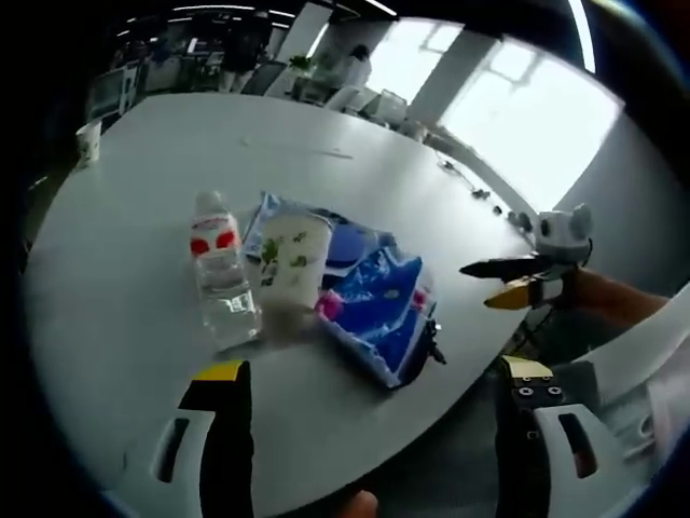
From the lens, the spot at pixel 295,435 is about 0.143 metres away.
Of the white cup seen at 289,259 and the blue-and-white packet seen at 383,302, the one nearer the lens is the white cup.
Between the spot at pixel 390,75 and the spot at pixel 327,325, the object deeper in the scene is the spot at pixel 390,75.
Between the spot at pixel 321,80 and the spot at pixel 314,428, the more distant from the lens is the spot at pixel 321,80.
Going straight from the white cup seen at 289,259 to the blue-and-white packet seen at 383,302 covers 0.101 metres.
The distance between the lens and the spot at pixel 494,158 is 2.041 metres.
